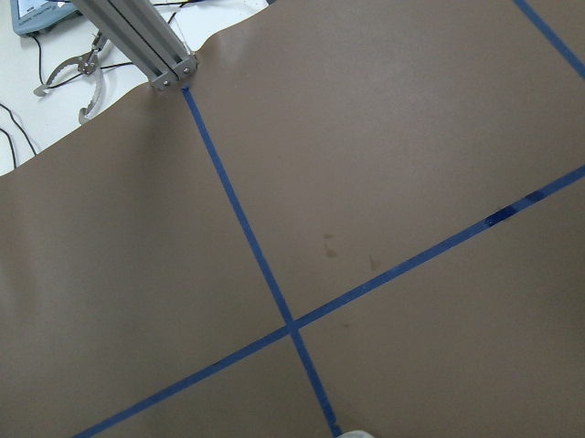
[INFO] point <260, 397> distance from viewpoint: 0.435 m
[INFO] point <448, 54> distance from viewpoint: 0.505 m
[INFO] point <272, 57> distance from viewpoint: 0.555 m
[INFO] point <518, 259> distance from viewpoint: 0.423 m
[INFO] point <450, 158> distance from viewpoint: 0.467 m
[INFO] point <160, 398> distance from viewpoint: 0.455 m
